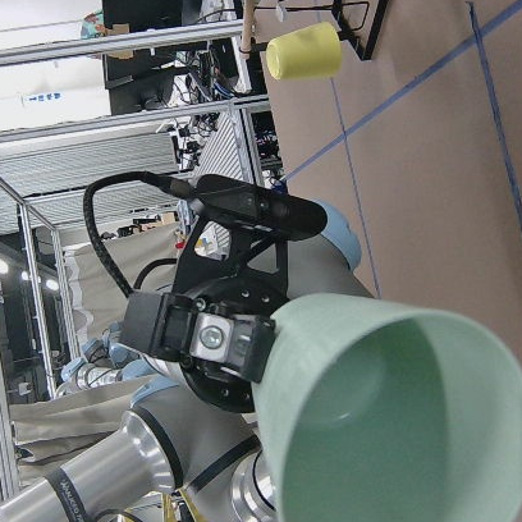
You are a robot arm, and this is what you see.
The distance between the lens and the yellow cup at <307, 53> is 0.798 meters.
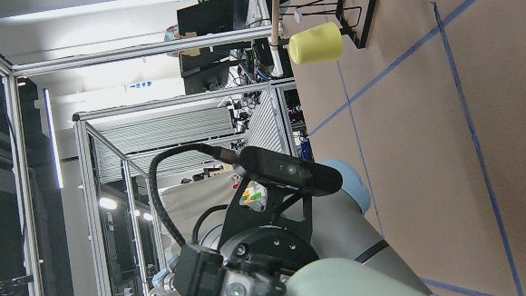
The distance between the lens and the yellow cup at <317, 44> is 0.789 meters.
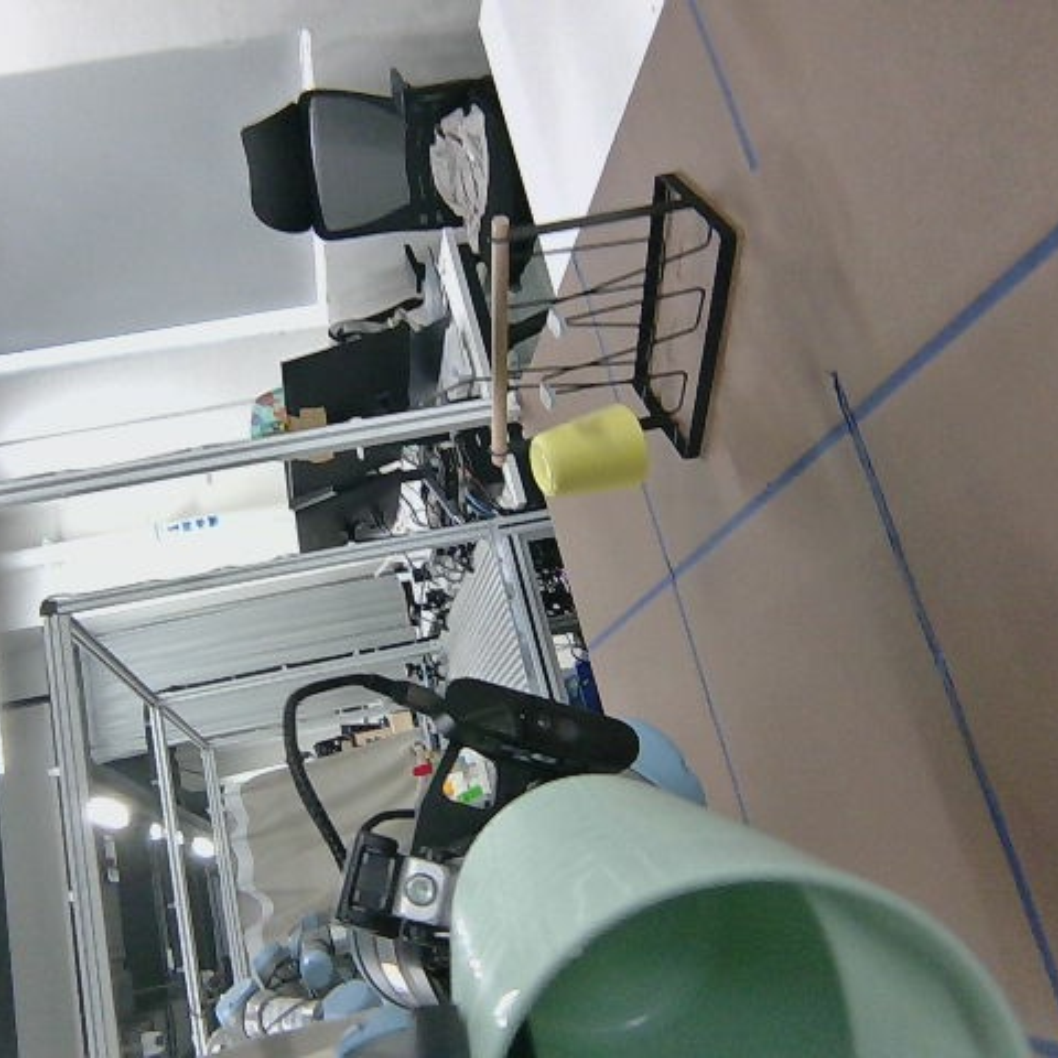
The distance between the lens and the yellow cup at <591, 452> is 0.881 meters.
